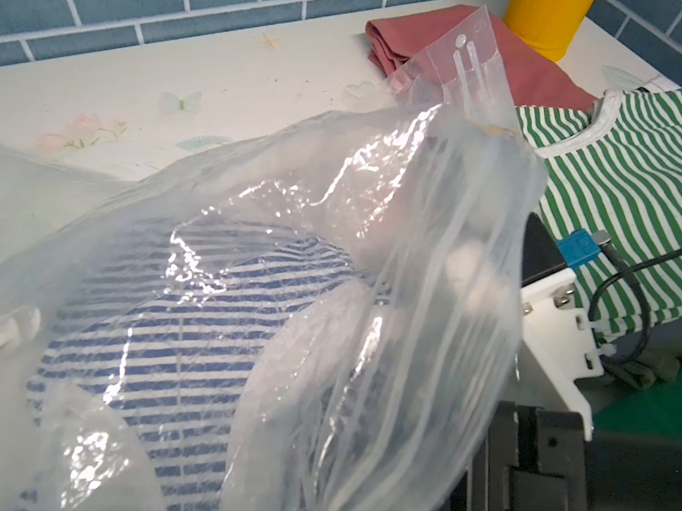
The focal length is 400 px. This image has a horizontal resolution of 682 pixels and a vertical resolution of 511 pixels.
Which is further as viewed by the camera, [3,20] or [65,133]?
[3,20]

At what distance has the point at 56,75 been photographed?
1.341 feet

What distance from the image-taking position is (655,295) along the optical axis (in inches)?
10.52

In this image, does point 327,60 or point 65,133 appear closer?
point 65,133

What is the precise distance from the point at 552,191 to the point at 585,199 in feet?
0.078

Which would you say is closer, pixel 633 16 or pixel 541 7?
pixel 541 7

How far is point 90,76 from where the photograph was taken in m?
0.413

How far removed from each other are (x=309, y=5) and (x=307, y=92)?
191 millimetres

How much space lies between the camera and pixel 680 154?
34.2 centimetres

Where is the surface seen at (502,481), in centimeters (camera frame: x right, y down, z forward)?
(5.2, 6.8, 12.9)

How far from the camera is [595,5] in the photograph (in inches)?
25.40

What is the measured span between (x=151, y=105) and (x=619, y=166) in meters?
0.419

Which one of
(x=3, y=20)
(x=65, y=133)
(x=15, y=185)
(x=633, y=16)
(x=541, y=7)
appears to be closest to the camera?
(x=15, y=185)

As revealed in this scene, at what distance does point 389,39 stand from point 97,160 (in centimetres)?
32.1

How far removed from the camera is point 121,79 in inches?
16.34

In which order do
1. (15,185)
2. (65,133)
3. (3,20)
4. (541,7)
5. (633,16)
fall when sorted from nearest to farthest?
1. (15,185)
2. (65,133)
3. (3,20)
4. (541,7)
5. (633,16)

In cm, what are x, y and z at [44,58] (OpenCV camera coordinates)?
(-33.9, -20.9, 45.0)

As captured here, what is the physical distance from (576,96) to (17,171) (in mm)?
544

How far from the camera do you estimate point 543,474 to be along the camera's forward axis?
0.130m

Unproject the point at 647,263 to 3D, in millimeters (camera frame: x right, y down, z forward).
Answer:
(201, 6, 278)

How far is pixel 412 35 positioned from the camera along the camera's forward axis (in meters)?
0.466

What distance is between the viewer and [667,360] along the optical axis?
292 millimetres

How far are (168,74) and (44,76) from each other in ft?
0.403
